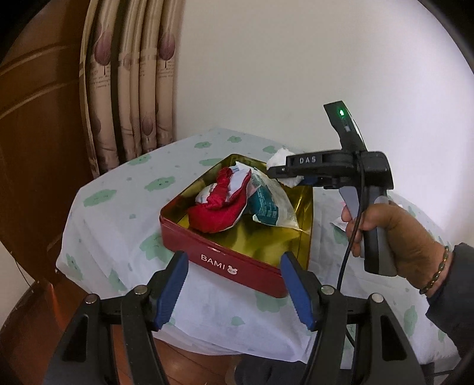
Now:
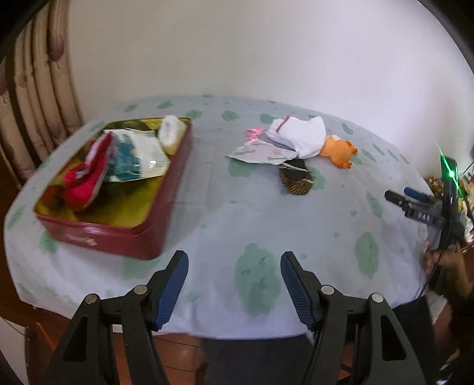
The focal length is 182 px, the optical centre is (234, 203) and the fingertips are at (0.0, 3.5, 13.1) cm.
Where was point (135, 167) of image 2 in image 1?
[274, 214]
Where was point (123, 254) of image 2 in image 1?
[255, 288]
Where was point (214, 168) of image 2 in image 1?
[323, 231]
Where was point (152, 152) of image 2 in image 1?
[285, 205]
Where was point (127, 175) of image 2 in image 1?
[267, 219]
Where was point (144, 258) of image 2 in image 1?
[274, 296]
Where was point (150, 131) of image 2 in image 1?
[273, 179]
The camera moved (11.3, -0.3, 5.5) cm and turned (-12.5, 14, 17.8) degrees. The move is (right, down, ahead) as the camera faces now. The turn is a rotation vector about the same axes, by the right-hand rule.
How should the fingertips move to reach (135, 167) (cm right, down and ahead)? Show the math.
Same point in image 1: (274, 214)
Lens distortion: too large to triangulate
Estimated depth ≈ 20.0 cm
Right of the camera ≈ -12.4 cm
Down from the camera ≈ -4.5 cm
From the fingertips = (right, down, depth) − fingertips = (-12.4, -4.5, 20.0) − (0.0, 3.5, 13.1) = (-12.4, -8.0, 6.9) cm
If I closed now, would that point be between the fingertips? no
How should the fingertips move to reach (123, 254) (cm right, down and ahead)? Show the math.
Same point in image 1: (255, 288)
Lens distortion: too large to triangulate
Estimated depth ≈ 15.3 cm
Right of the camera ≈ -11.3 cm
Down from the camera ≈ 5.2 cm
From the fingertips = (right, down, depth) − fingertips = (-11.3, 5.2, 15.3) − (0.0, 3.5, 13.1) = (-11.3, 1.7, 2.2) cm
If I closed now, would that point be between the fingertips? no
